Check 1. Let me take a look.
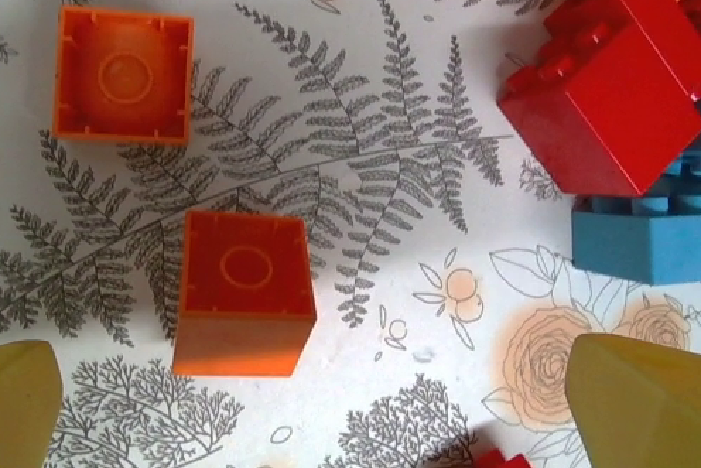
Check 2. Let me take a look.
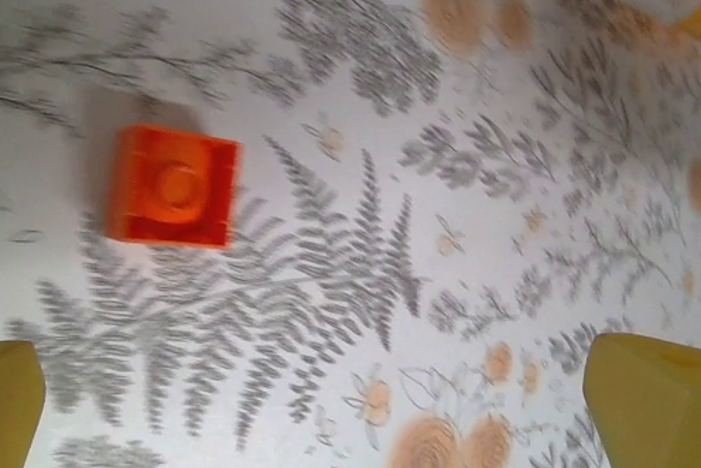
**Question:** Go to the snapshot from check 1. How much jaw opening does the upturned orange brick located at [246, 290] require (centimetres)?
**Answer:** Roughly 3.1 centimetres.

